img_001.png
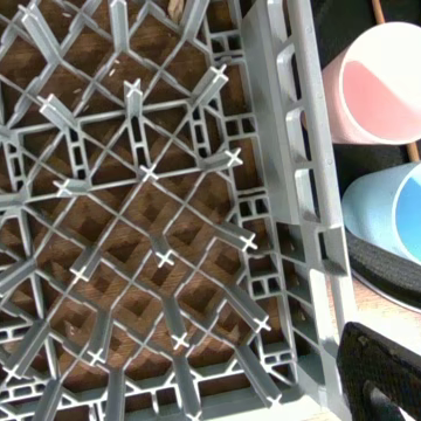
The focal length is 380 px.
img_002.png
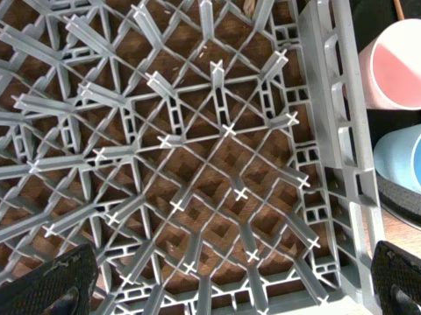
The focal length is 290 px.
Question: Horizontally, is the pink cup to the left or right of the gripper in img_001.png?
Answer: right

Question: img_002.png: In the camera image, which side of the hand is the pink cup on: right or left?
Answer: right

